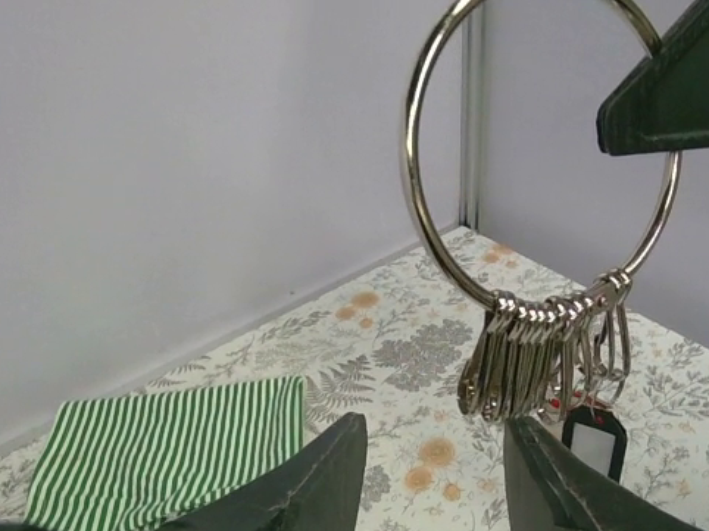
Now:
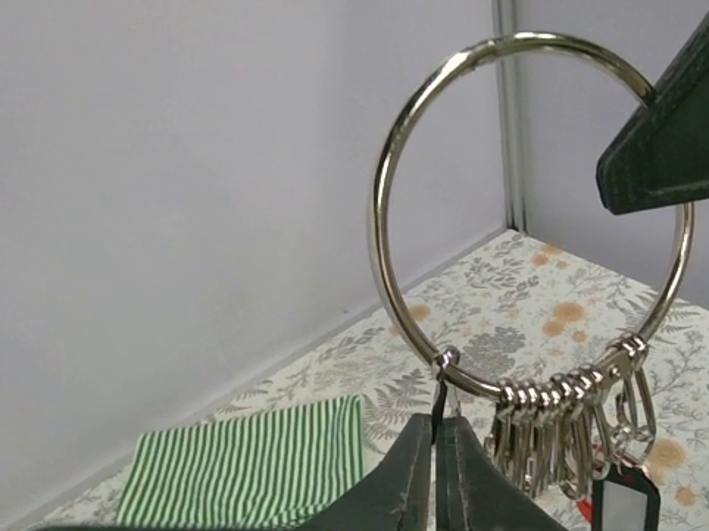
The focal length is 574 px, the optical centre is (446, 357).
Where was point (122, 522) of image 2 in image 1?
[36, 495]
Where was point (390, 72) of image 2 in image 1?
[357, 54]
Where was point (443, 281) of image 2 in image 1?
[393, 271]
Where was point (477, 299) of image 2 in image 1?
[426, 290]
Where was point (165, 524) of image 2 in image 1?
[85, 498]
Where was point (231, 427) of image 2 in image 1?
[164, 401]
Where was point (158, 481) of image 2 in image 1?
[79, 453]
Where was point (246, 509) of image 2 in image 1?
[176, 485]
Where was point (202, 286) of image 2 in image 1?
[143, 251]
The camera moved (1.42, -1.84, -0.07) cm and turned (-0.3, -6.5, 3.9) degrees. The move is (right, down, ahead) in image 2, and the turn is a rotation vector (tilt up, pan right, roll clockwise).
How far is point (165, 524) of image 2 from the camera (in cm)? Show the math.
Same point in image 1: (85, 498)
Lens distortion: small
With the camera's turn undone = (85, 498) rotated by (0.3, 6.5, -3.9) degrees = (180, 507)
Parallax in y = 507 - 524 = -17 px
Pixels from centre = 507 - 357 = 150 px
Depth = (focal length * move down - pixels from centre * move ahead) / parallax = (574 * (-1.84) - 150 * (-0.07)) / (-17) = (-1056.16 - (-10.5)) / (-17) = -1045.66 / (-17) = 61.5 cm
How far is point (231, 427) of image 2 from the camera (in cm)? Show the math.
Same point in image 1: (164, 401)
Lens distortion: small
With the camera's turn undone = (164, 401) rotated by (0.3, 6.5, -3.9) degrees = (244, 412)
Parallax in y = 412 - 427 = -15 px
Pixels from centre = 412 - 357 = 55 px
Depth = (focal length * move down - pixels from centre * move ahead) / parallax = (574 * (-1.84) - 55 * (-0.07)) / (-15) = (-1056.16 - (-3.85)) / (-15) = -1052.31 / (-15) = 70.2 cm
